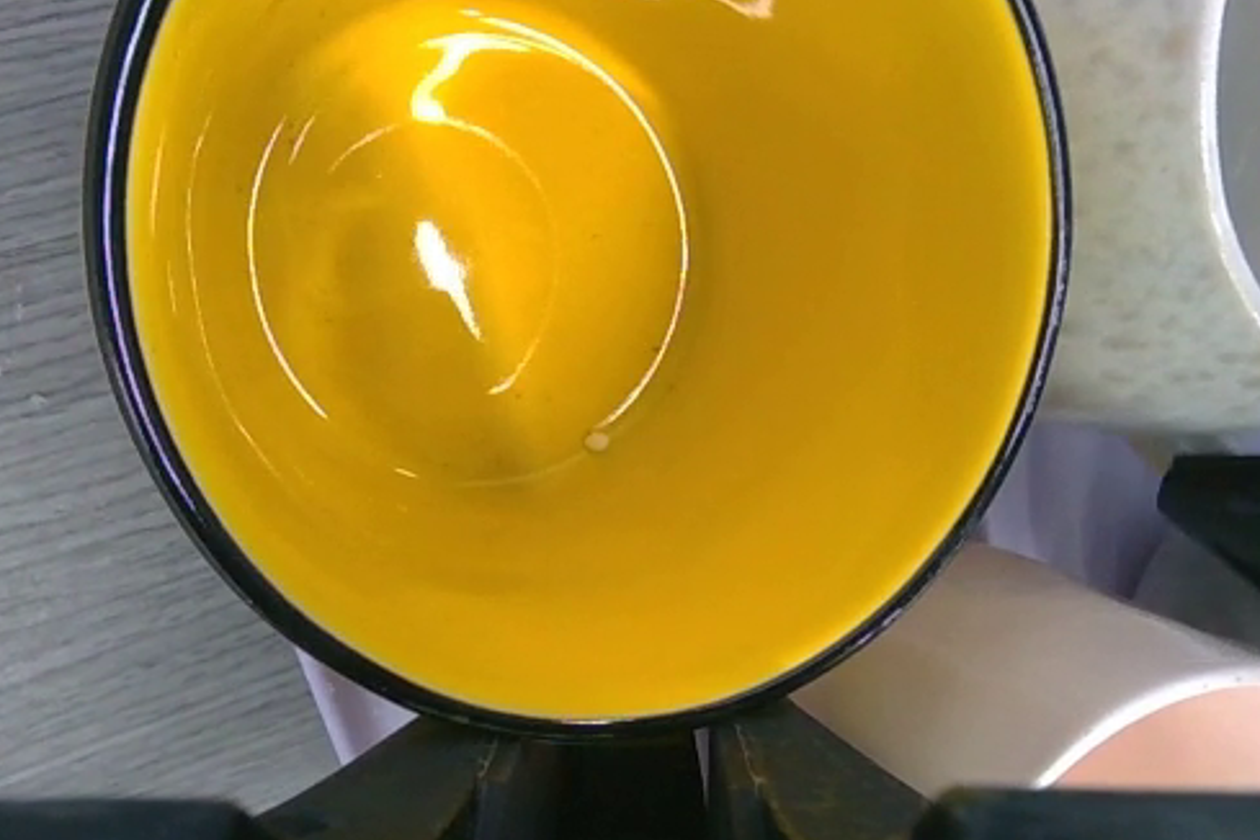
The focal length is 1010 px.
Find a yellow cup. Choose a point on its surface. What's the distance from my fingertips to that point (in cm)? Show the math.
Where the fingertips would meet: pixel (619, 637), depth ≈ 14.9 cm
Yellow cup: pixel (578, 261), depth ≈ 15.2 cm
Ahead = object depth − fingertip depth = 15.2 − 14.9 = 0.3 cm
Right of the fingertips ≈ -0.6 cm
Down from the fingertips ≈ -5.6 cm
Distance = √(ahead² + right² + down²) = √(0.3² + (-0.6)² + (-5.6)²) = 5.6 cm
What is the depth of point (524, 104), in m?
0.14
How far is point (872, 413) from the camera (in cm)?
12.2
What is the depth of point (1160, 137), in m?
0.11
